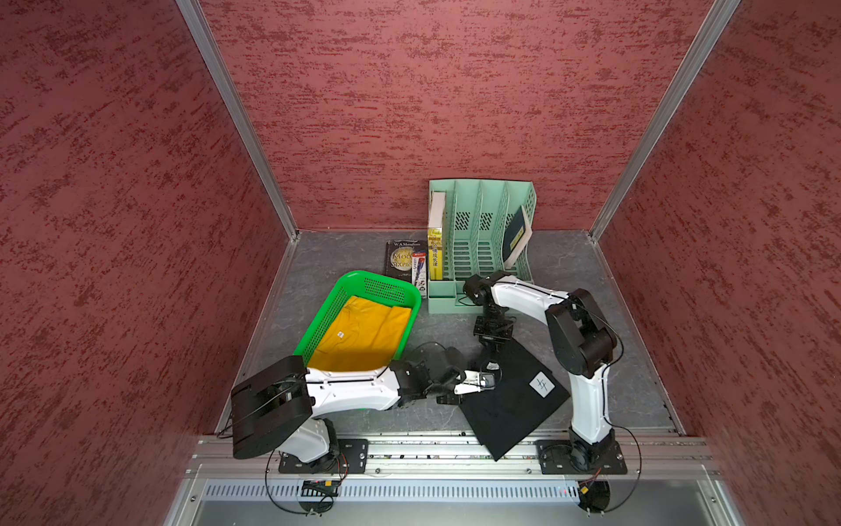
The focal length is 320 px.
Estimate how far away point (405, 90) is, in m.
0.857
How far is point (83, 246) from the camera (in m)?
0.511
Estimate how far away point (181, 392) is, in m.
0.712
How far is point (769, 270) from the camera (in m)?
0.634
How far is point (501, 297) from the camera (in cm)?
70.6
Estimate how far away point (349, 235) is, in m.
1.216
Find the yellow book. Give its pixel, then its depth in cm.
(435, 226), 86.4 cm
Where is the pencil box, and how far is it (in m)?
(419, 260), 1.093 m
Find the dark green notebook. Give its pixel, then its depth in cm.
(517, 232), 102.7 cm
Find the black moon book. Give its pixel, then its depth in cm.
(399, 252), 114.0 cm
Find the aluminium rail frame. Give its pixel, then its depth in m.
(439, 479), 0.745 m
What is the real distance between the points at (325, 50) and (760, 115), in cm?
97.3
